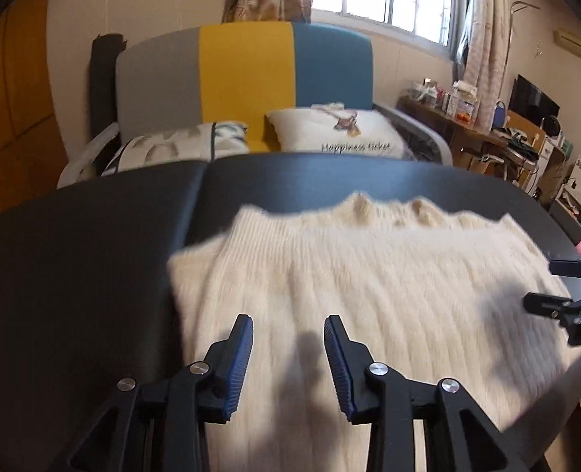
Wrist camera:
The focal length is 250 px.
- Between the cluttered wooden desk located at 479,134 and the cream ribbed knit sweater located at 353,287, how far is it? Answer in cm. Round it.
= 129
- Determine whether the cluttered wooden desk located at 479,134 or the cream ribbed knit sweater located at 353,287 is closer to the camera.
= cream ribbed knit sweater
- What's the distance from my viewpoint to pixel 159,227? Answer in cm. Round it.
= 27
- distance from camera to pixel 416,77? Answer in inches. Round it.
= 46
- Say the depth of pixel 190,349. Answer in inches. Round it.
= 5
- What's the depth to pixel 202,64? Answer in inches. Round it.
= 29
